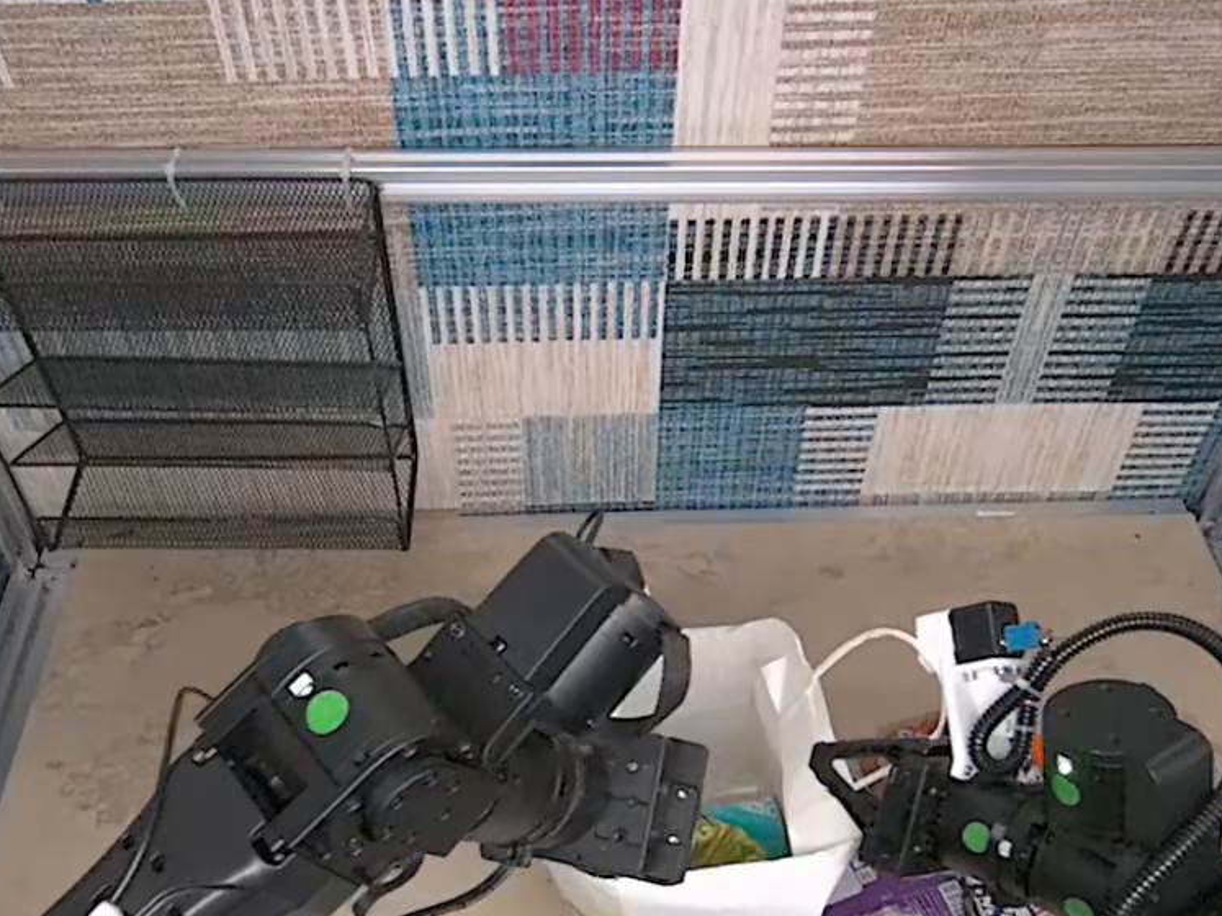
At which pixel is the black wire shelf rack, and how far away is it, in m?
(190, 362), 1.135 m
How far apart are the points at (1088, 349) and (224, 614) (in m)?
0.847
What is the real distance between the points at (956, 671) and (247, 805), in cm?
40.6
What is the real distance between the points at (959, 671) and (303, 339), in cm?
70.4
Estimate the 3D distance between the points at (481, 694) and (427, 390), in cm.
76.6
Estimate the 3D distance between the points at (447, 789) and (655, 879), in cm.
17.8
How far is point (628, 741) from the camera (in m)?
0.561
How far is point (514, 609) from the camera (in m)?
0.461
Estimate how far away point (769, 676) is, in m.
0.805
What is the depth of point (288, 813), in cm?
39.6
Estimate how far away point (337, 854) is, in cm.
40.8
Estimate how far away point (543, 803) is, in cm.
50.1
